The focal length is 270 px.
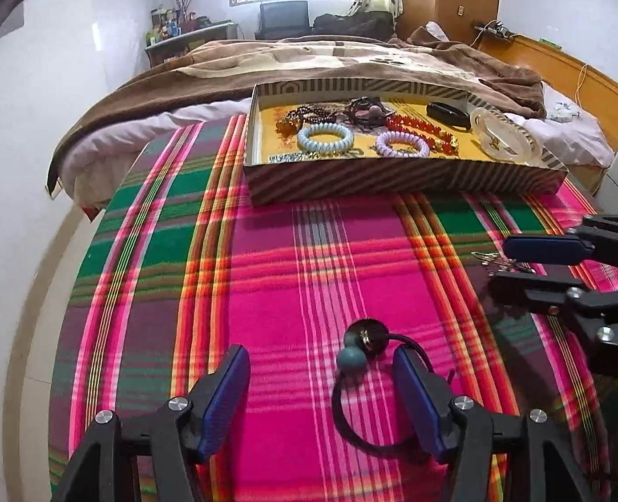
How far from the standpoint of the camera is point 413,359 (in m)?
0.097

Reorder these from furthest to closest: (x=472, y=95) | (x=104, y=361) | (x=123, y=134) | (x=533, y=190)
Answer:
1. (x=123, y=134)
2. (x=472, y=95)
3. (x=533, y=190)
4. (x=104, y=361)

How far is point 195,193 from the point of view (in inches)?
8.36

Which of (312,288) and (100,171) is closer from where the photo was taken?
(312,288)

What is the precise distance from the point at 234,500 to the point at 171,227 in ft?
0.588

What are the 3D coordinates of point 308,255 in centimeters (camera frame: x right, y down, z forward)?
(0.0, 0.2, 16.3)

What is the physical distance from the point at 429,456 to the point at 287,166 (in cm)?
17.8

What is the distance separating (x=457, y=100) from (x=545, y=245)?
34.7cm

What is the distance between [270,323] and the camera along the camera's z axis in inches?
5.30

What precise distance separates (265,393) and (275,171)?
13.0cm

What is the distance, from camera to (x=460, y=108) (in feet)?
1.154

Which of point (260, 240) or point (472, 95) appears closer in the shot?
point (260, 240)

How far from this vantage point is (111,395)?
105mm

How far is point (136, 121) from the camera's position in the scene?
45.6 centimetres

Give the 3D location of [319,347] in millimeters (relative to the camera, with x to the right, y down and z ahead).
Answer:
(5, 46, 125)

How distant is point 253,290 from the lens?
0.148m

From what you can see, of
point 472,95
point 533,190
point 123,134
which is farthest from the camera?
point 123,134

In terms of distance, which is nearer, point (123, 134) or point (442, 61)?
point (123, 134)

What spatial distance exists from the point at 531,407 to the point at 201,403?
0.514 feet

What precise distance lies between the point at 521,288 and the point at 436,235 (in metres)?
0.075

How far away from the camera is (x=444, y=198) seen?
0.196 m

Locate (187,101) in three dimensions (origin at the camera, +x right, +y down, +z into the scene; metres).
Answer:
(-0.266, -0.334, 0.493)

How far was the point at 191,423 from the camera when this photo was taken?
66 millimetres
